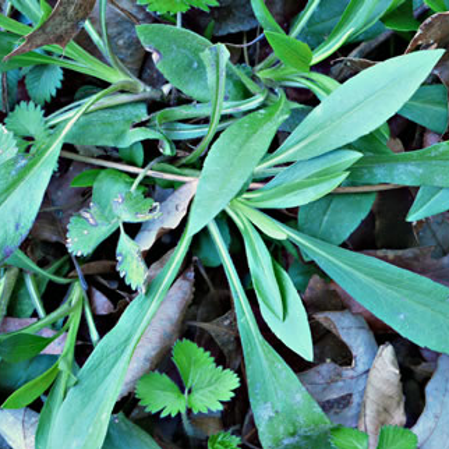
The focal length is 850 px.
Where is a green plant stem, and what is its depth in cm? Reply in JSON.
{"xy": [71, 50], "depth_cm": 34.7}
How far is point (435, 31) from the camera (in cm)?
34.1
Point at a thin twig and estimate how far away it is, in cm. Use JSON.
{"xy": [194, 179], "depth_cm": 35.4}
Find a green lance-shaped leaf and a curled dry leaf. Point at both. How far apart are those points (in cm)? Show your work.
Green lance-shaped leaf: pixel (417, 304), depth ≈ 34.7 cm
Curled dry leaf: pixel (161, 332), depth ≈ 36.7 cm
Offset in the image plane ≈ 10.9 cm
Depth offset = 36.7 - 34.7 = 2.0 cm
Total distance = sqrt(offset in the image plane^2 + depth offset^2) = sqrt(10.9^2 + 2.0^2) = 11.1 cm
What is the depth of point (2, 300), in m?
0.365
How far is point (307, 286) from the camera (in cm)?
37.6
